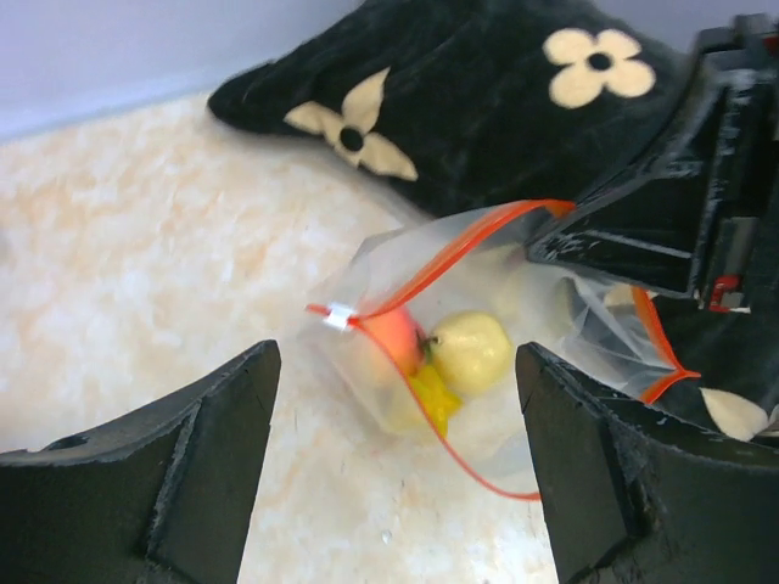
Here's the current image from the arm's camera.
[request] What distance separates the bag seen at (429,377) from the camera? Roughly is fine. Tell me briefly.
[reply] Estimated at 15 inches.
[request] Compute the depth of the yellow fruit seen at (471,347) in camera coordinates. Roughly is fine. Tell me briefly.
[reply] Looks like 15 inches.
